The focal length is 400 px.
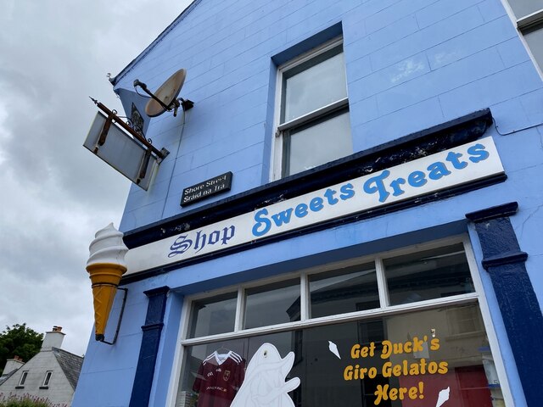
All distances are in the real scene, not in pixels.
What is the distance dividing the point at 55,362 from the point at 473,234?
80.0 ft

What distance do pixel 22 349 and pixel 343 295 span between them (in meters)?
43.2

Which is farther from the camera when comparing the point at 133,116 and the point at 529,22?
the point at 133,116

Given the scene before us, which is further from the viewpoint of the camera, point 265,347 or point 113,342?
point 113,342

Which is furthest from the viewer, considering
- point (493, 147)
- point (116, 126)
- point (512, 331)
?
point (116, 126)

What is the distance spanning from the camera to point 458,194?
3039 millimetres

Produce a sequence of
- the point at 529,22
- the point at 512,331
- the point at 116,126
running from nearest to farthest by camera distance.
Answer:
the point at 512,331 → the point at 529,22 → the point at 116,126

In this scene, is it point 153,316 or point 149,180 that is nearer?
point 153,316

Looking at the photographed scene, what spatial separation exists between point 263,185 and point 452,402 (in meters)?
2.54

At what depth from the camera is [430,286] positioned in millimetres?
3023

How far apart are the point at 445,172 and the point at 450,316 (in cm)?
110

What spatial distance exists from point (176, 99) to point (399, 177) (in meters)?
3.85

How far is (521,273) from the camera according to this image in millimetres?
2559

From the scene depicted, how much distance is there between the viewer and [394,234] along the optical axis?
3.17 metres

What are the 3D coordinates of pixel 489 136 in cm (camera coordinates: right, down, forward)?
(172, -53, 313)

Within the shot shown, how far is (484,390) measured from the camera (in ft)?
8.28

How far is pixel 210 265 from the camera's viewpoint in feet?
13.6

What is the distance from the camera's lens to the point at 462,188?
119 inches

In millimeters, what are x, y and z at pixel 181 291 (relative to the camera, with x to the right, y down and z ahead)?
(-968, 949, 4297)

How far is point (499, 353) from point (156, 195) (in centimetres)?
434

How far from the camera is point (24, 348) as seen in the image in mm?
37219

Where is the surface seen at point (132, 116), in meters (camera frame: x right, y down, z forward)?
(-2.13, -1.34, 6.12)

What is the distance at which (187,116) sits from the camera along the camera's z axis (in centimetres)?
608
